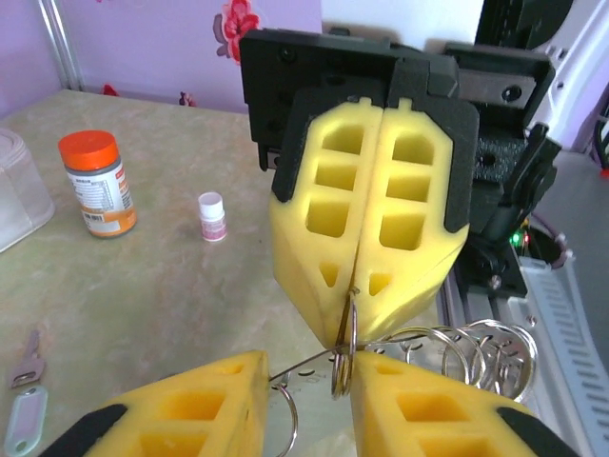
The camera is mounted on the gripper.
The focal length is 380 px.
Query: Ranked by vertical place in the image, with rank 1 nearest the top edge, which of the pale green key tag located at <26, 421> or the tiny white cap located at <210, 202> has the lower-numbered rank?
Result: The tiny white cap.
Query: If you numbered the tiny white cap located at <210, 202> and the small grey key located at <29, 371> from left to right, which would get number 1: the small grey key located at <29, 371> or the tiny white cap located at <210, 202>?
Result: The small grey key.
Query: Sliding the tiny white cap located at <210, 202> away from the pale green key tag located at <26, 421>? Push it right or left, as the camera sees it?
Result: Right.
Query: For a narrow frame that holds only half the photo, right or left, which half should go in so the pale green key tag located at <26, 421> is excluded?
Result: Right.
